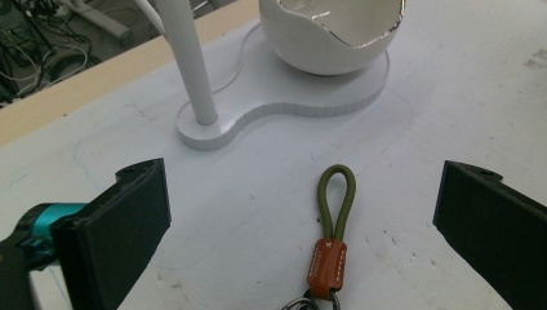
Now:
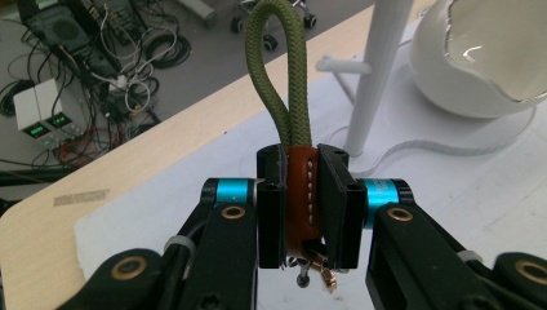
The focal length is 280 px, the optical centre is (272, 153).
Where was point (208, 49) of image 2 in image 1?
hidden
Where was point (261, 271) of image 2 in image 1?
hidden
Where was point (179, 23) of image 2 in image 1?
[92, 43]
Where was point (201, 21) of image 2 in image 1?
[117, 40]
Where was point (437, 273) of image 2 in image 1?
on the gripper
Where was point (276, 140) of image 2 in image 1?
[126, 118]
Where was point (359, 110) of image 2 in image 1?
[176, 53]
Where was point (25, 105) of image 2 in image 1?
out of view
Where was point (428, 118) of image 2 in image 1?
[289, 82]
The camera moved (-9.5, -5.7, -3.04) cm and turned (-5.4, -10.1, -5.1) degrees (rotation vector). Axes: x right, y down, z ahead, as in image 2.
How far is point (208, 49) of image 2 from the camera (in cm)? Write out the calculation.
Match in image 1: hidden, so can't triangulate
Depth ≈ 135.2 cm
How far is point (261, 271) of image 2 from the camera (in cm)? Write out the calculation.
Match in image 1: hidden, so can't triangulate
Depth ≈ 25.6 cm
